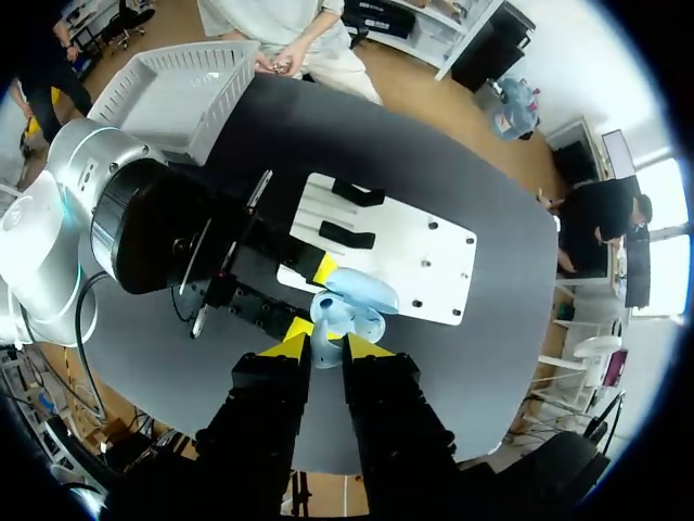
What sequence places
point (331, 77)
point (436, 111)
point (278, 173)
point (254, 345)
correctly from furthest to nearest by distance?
point (436, 111) → point (331, 77) → point (278, 173) → point (254, 345)

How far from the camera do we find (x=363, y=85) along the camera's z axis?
2.177 ft

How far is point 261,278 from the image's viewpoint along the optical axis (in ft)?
0.962

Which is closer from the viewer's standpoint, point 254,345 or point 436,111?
point 254,345

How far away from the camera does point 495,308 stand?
35.0 centimetres

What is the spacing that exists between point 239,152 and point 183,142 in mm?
114

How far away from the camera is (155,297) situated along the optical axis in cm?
26.1

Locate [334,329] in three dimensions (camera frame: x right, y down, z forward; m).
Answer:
(0.000, 0.046, 0.133)

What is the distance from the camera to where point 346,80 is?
650 millimetres

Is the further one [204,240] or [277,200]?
[277,200]

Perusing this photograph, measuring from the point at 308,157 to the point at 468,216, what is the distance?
11.41 inches

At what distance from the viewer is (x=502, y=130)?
1293 millimetres

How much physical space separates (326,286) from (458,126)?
1.729 m

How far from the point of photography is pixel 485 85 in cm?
118.5

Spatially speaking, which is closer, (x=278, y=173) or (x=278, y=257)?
(x=278, y=257)

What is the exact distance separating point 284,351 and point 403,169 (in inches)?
13.20

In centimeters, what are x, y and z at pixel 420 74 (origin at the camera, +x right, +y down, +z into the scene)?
(67.1, -140.2, 130.0)

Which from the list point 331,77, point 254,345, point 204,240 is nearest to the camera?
point 204,240

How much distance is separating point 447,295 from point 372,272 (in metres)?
0.133

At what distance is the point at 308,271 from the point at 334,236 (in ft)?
0.472

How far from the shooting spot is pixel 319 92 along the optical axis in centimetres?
33.5

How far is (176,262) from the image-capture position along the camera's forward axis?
10.6cm

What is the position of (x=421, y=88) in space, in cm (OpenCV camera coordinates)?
(63.6, -121.0, 127.8)
